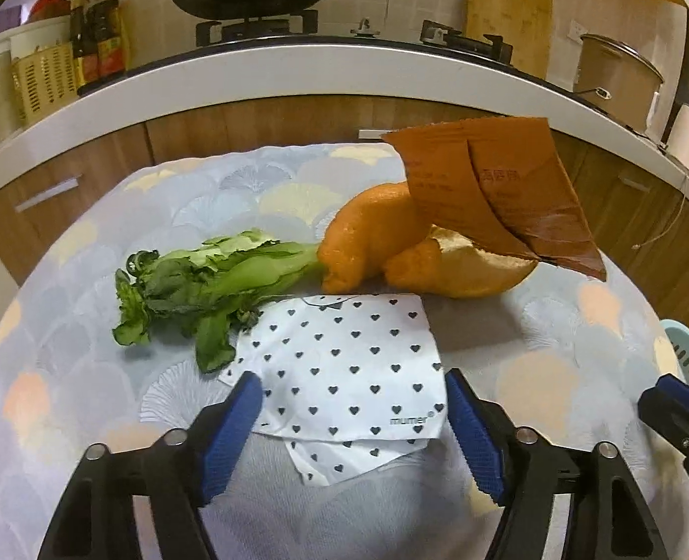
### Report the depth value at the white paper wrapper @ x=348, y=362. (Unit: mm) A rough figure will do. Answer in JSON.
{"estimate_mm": 116}

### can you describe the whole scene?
it's a kitchen, with a surface in front covered by a pale cloth with a fan-like pattern in blue, yellow and peach. on it are some leafy greens, orange peel, a shiny brown packet and a white wrapper with little black hearts, which sits between the blue pads of a black gripper. behind that there's a curved-looking white counter with wooden cabinets below, a stove with a dark pan, some bottles and a yellow basket on the left, and a big brownish pot on the right.

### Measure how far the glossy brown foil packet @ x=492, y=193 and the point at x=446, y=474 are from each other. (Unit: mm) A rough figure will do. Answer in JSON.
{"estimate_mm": 108}

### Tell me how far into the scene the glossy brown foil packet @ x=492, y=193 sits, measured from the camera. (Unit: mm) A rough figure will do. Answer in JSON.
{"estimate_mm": 86}

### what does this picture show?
a gripper's two blue-padded fingers are around a white heart-patterned wrapper on a cloth-covered surface, with leafy greens, orange peel and a brown packet behind it.

